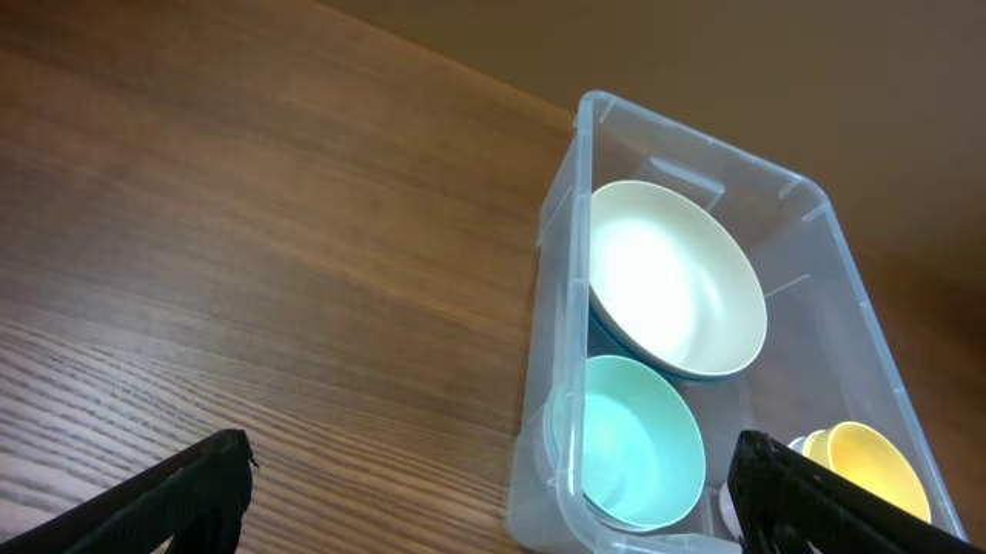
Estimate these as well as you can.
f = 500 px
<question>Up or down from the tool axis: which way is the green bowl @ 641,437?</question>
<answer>down</answer>
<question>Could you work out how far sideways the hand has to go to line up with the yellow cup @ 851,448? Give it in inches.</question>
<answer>9.5 in to the right</answer>
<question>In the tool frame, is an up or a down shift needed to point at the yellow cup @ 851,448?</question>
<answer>down</answer>
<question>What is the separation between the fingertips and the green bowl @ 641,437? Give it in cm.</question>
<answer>about 33.5 cm</answer>
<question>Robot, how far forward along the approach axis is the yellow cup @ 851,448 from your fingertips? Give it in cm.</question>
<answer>about 17.9 cm</answer>
